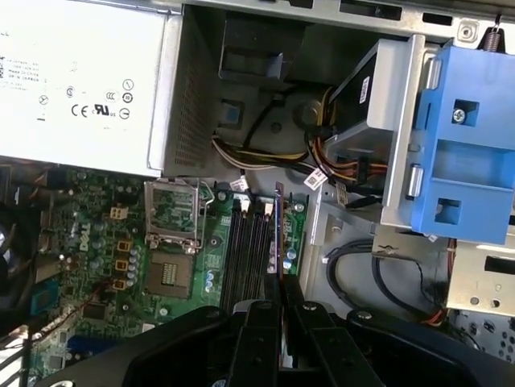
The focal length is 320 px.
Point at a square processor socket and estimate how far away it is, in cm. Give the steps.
Pixel: (170, 270)
Endpoints: (148, 272), (191, 277)
Size in the image = √((191 - 148)² + (277 - 272)²) = 43 px
True size ≈ 4.1 cm
Distance = focal length · true size / size in the image = 320 · 4.1 / 43 = 30.5 cm
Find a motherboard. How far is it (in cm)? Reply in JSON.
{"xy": [140, 249], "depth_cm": 29.8}
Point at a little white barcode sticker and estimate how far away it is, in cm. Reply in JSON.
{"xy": [367, 80], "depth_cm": 15.6}
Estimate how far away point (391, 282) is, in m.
0.314
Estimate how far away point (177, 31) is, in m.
0.148
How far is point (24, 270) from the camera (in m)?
0.241
